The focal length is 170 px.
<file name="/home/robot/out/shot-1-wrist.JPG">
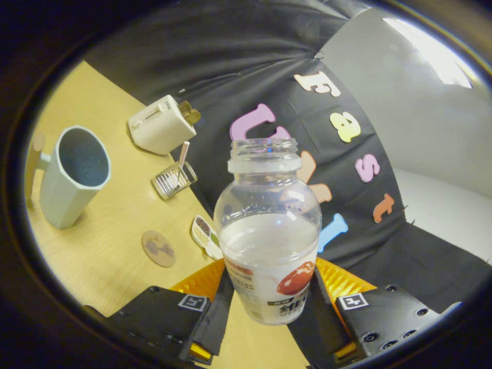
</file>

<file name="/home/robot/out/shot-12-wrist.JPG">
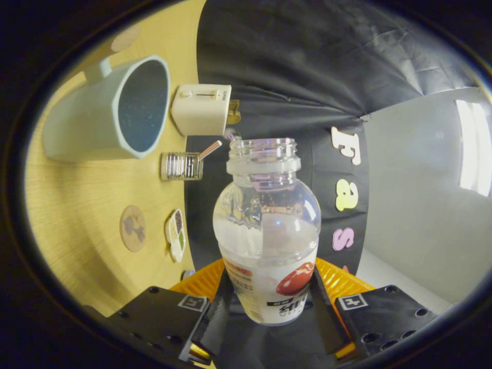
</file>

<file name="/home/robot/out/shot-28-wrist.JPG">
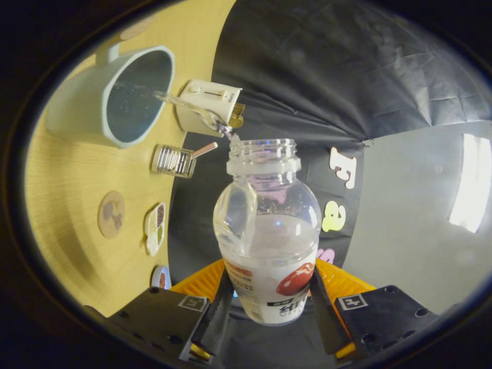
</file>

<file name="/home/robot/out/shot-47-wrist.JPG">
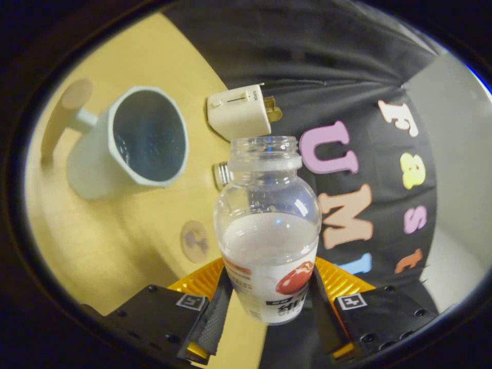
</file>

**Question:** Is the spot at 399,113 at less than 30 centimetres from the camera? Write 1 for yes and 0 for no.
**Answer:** 0

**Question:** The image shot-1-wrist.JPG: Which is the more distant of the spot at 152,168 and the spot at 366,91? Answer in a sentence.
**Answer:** The spot at 366,91 sits farther back.

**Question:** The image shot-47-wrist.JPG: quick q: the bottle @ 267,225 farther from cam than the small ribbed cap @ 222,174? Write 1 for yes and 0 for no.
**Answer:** 0

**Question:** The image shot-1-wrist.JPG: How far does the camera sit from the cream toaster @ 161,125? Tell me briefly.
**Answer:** Looks like 38.8 centimetres.

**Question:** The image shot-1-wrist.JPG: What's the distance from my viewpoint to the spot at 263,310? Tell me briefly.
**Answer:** 9.3 centimetres from the camera.

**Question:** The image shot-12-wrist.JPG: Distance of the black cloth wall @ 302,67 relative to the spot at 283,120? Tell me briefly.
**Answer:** Around 41.8 centimetres, point to point.

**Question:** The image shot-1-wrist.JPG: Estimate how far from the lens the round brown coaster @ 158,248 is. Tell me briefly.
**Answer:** Around 24.1 centimetres.

